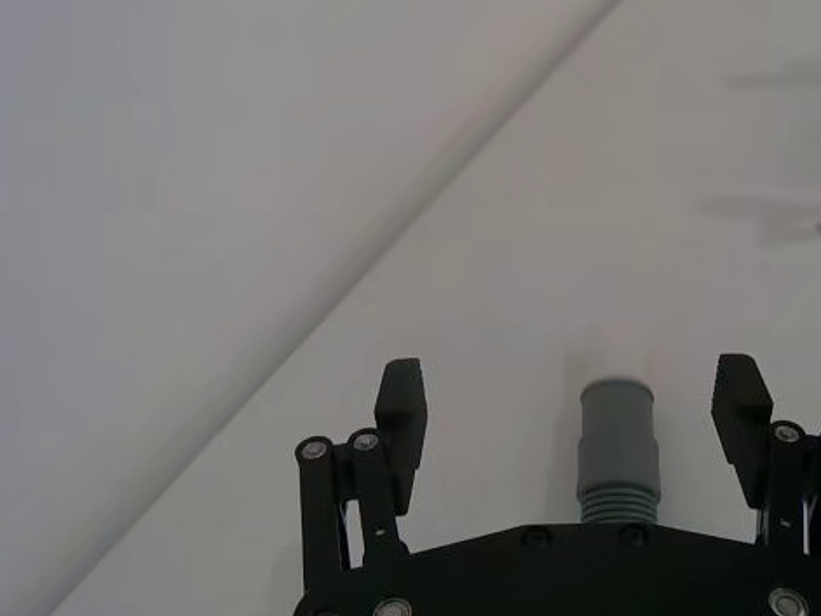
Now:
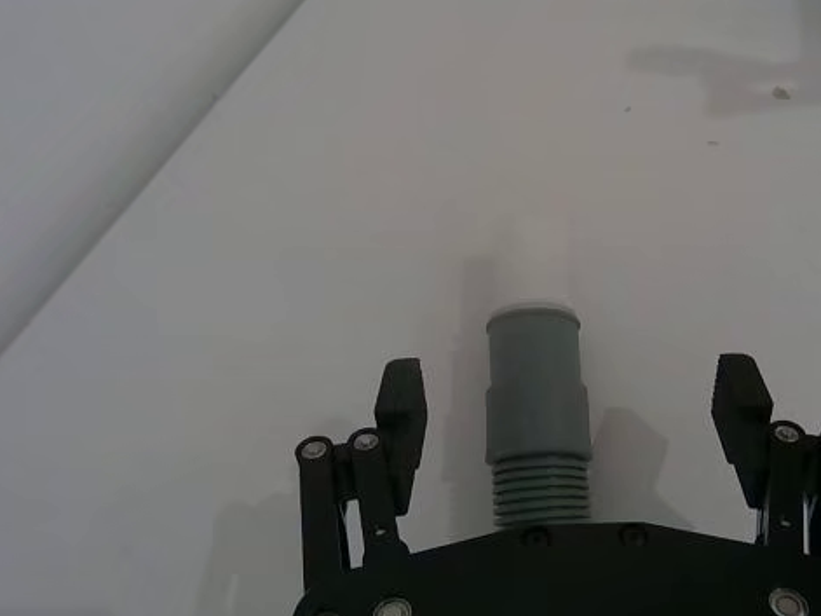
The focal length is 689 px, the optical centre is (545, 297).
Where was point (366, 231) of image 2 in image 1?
[495, 333]
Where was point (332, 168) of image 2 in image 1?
[471, 290]
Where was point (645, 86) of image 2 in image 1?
[711, 226]
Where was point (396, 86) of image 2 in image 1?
[520, 232]
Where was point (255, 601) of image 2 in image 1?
hidden
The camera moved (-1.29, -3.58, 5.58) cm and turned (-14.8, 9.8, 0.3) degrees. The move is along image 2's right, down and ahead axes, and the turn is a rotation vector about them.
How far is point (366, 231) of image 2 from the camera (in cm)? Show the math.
In image 1: (495, 333)
Lens distortion: small
Without the rotation = (495, 333) rotated by (14.8, -9.8, -0.3) degrees = (371, 152)
Shift in y = 152 − 231 = -79 px
Pixels from centre = 152 − 297 = -145 px
Depth = (focal length × move down − pixels from centre × move ahead) / shift = (689 × (-3.58) − (-145) × 5.58) / (-79) = (-2466.62 − (-809.1)) / (-79) = -1657.52 / (-79) = 21.0 cm
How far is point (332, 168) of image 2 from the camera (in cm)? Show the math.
In image 1: (471, 290)
Lens distortion: small
Without the rotation = (471, 290) rotated by (14.8, -9.8, -0.3) degrees = (342, 104)
Shift in y = 104 − 168 = -64 px
Pixels from centre = 104 − 297 = -193 px
Depth = (focal length × move down − pixels from centre × move ahead) / shift = (689 × (-3.58) − (-193) × 5.58) / (-64) = (-2466.62 − (-1076.94)) / (-64) = -1389.68 / (-64) = 21.7 cm
